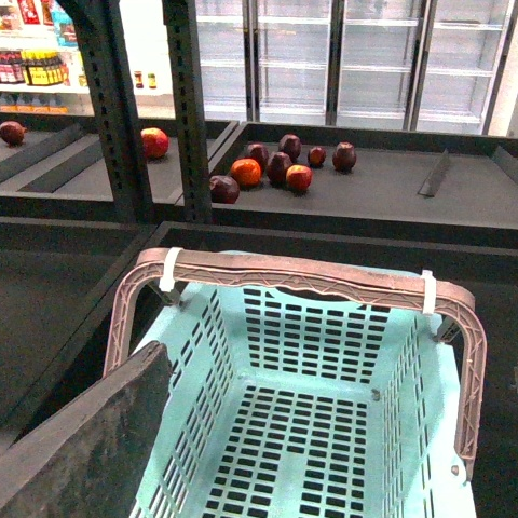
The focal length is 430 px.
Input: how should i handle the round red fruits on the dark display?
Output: pick them up one at a time with a gentle grip so they don't bruise or roll away.
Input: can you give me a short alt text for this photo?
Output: an empty shopping basket in front of dark, mostly bare store displays with a few red fruits on them.
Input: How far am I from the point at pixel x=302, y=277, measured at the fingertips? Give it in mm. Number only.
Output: 215
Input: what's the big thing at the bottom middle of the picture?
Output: a pale green plastic basket
